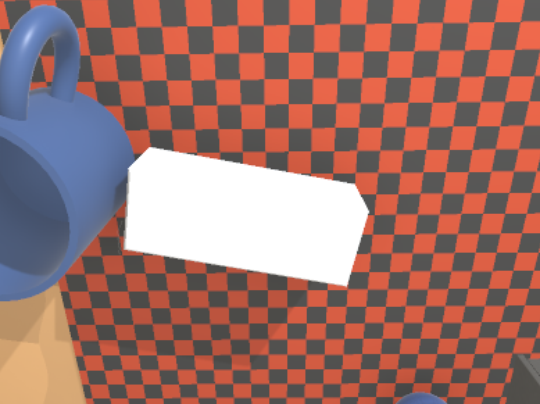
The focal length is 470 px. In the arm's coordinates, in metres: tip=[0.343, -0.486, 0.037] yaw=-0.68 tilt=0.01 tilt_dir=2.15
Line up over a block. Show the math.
Block: pixel (243, 217)
Spot straight below the gripper: (253, 196)
Gap right in the image ≈ -0.004 m
Gap up in the image ≈ -0.010 m
Image right, in the arm's axes = (cos(yaw), sin(yaw)) = (cos(-0.68), sin(-0.68)) = (0.778, -0.629)
Image up, in the arm's axes = (-sin(yaw), cos(yaw)) = (0.629, 0.778)
Move = gap right × image right + gap up × image up = -0.004 × (0.778, -0.629) + (-0.010) × (0.629, 0.778) = (-0.009, -0.005) m
Goal = tip + move = (0.343, -0.486) + (-0.009, -0.005) = (0.334, -0.491) m
Distance to move = √((-0.009)² + (-0.005)²) = 0.010 m
Lined up before moving (within 0.02 m)? 0.010 < 0.02, so yes
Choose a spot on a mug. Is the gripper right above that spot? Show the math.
Mug: pixel (0, 192)
Spot straight below the gripper: (253, 196)
Gap right in the image ≈ -0.124 m
Gap up in the image ≈ -0.003 m
Image right, in the arm's axes = (cos(yaw), sin(yaw)) = (cos(-0.68), sin(-0.68)) = (0.778, -0.629)
Image up, in the arm's axes = (-sin(yaw), cos(yaw)) = (0.629, 0.778)
Move = gap right × image right + gap up × image up = -0.124 × (0.778, -0.629) + (-0.003) × (0.629, 0.778) = (-0.098, 0.076) m
Goal = tip + move = (0.343, -0.486) + (-0.098, 0.076) = (0.245, -0.410) m
Distance to move = √((-0.098)² + 0.076²) = 0.124 m
Lined up (within 0.02 m)? 0.124 ≥ 0.02, so no
